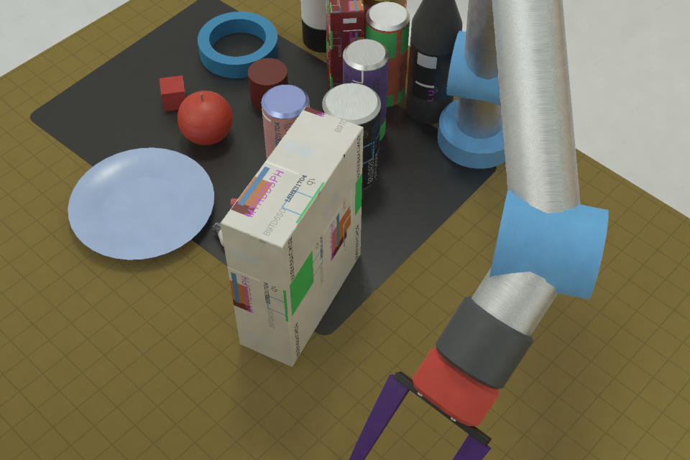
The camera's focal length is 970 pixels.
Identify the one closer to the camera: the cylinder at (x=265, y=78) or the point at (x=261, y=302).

point at (x=261, y=302)

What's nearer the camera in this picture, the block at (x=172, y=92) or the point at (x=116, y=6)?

block at (x=172, y=92)

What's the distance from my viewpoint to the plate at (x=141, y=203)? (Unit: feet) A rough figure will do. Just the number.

4

